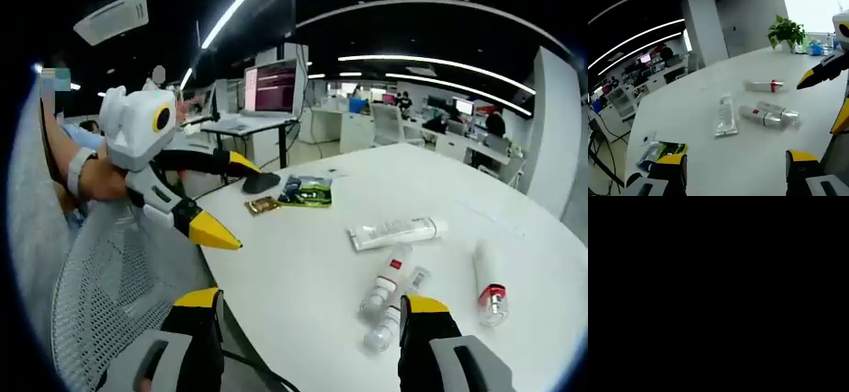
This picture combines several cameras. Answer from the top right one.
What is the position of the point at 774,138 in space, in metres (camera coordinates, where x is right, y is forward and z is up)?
(0.116, 0.226, -0.088)

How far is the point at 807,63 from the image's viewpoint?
0.570m

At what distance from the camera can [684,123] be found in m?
0.388

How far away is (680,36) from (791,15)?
4678 mm

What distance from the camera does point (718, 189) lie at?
16.8cm

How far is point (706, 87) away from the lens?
638 mm

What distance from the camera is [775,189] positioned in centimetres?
13.4

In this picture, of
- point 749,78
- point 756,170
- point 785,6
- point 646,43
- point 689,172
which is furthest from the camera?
point 646,43

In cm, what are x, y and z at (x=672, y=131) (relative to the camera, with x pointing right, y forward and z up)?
(-15.5, 36.8, -10.9)

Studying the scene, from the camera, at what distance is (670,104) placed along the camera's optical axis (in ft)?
1.935

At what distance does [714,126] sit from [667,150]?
6.04 inches

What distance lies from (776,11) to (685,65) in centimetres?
234.8

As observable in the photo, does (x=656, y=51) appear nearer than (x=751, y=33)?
No

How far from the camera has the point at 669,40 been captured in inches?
184.88

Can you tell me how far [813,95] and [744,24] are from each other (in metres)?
3.139

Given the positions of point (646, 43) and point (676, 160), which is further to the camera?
point (646, 43)

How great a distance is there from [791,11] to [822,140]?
2.596 m

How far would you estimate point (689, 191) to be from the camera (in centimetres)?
17.3

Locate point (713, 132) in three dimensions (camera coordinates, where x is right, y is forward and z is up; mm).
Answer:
(-13, 308, -91)

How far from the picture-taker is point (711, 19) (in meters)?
2.667

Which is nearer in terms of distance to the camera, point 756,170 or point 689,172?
point 756,170

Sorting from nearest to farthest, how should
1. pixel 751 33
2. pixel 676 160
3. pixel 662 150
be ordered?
pixel 676 160
pixel 662 150
pixel 751 33

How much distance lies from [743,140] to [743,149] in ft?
0.088
